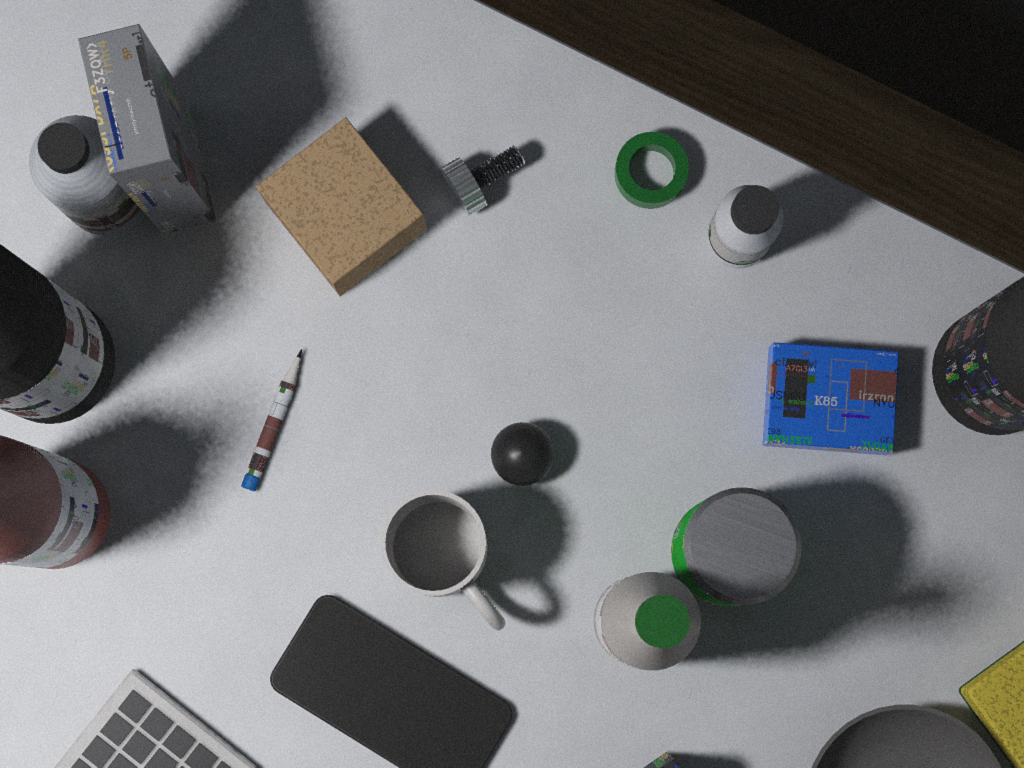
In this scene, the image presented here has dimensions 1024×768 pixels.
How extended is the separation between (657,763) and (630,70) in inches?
45.58

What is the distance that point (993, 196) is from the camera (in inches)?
90.19

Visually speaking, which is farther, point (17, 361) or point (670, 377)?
point (670, 377)

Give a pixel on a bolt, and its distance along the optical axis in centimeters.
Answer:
[478, 177], 137.4 centimeters

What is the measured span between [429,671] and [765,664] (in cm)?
22.7

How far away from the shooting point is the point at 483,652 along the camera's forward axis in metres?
1.363

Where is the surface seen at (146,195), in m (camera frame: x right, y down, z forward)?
(-0.232, -0.120, 1.277)

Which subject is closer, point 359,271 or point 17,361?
point 17,361

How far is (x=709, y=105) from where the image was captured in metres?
2.303

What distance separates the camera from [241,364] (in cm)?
138.5

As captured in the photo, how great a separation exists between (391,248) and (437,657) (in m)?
0.279

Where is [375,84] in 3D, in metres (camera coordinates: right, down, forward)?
(-0.095, -0.209, 1.407)

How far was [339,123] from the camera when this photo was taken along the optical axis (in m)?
1.347

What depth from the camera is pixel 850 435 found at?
1.351 metres

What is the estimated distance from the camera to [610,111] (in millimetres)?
1405

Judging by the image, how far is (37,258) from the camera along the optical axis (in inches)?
54.84

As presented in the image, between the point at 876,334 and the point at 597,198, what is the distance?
0.214 m
